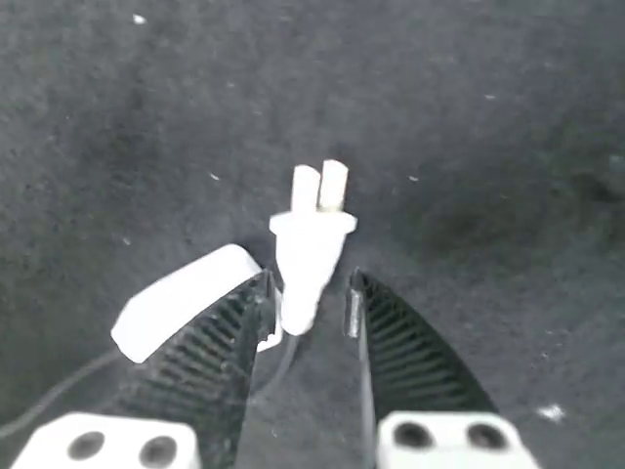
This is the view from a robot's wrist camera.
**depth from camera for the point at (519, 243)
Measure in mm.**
135

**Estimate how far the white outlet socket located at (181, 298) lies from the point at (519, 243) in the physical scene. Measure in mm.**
105

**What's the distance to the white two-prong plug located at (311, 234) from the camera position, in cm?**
12.8

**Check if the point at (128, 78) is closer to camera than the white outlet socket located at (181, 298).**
yes

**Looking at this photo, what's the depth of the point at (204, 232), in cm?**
14.0

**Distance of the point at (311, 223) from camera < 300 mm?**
yes

